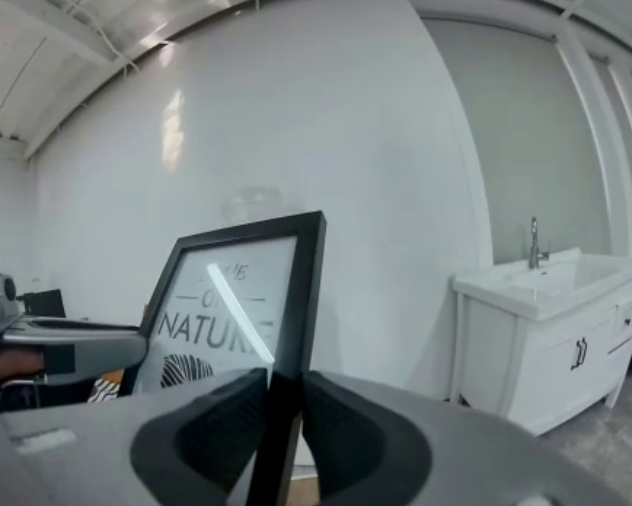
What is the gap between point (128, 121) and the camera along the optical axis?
1040mm

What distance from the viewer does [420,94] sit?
3.218 feet

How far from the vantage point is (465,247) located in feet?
3.41

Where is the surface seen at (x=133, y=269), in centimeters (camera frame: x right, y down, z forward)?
(-119.2, 9.8, 114.4)

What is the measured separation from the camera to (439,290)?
43.38 inches

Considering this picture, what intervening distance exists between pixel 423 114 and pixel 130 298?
2093 mm

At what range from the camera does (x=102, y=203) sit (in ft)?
3.64

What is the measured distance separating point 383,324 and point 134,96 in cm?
214.3

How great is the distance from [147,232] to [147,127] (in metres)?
0.69

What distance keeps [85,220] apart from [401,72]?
2317 mm

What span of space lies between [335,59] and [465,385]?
70.31 inches

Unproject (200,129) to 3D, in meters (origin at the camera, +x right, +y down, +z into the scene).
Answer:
(-0.625, -0.707, 1.036)

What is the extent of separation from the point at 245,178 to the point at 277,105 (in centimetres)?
41.8

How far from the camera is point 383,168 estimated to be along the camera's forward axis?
103.7 cm

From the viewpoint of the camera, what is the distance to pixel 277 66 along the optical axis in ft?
3.21

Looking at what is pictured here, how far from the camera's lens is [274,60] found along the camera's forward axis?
0.97m

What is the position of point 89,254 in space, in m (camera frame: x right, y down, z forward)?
(-1.701, -0.006, 1.151)

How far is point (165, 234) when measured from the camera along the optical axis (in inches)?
43.78
